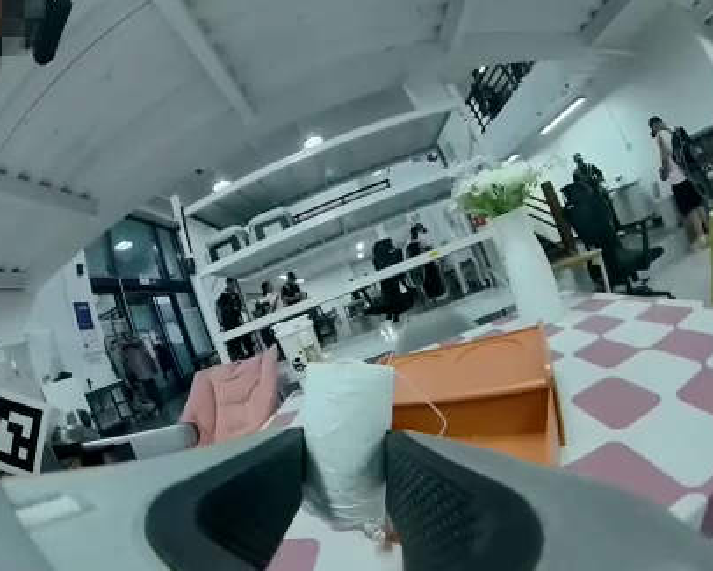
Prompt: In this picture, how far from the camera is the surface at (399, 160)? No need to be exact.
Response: approx. 208 centimetres

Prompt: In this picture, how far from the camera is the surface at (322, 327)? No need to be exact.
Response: approx. 547 centimetres

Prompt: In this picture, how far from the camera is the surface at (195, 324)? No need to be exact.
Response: approx. 572 centimetres

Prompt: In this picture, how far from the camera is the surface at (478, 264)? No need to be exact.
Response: approx. 404 centimetres

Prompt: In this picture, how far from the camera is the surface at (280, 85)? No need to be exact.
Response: approx. 198 centimetres

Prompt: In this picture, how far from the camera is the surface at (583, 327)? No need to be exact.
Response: approx. 38 centimetres

